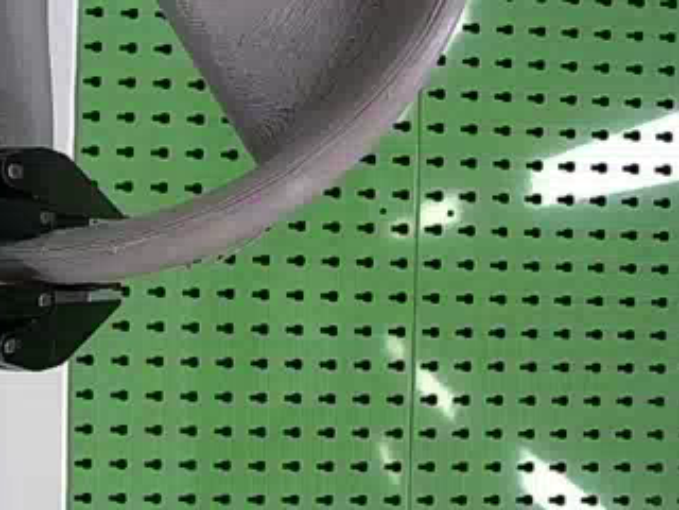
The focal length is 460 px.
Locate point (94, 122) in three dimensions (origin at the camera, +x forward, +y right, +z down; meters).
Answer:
(0.627, -0.349, -0.189)

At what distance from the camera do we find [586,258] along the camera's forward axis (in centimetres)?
70.5

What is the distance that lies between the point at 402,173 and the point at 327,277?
185 mm

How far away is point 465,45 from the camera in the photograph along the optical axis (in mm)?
686

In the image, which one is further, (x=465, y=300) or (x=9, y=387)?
(x=465, y=300)

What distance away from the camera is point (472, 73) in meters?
0.684

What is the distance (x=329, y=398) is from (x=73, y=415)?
0.368 meters

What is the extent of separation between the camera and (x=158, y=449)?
0.631 meters

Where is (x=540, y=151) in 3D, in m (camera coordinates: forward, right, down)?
(0.697, 0.293, -0.152)

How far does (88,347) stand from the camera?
62.4cm

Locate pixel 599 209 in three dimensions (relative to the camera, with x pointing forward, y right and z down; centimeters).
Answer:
(70.8, 38.5, -6.8)

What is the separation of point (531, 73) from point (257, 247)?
47.6 cm

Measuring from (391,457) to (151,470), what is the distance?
1.133 ft

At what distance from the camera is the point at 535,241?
0.696 meters

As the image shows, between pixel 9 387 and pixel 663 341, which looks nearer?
pixel 9 387

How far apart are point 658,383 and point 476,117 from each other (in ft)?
1.588

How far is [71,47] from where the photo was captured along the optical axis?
0.605m

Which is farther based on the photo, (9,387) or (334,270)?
(334,270)

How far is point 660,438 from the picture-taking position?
72.0 cm

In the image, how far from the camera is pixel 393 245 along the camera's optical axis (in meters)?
0.674

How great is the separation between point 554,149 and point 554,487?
501 mm
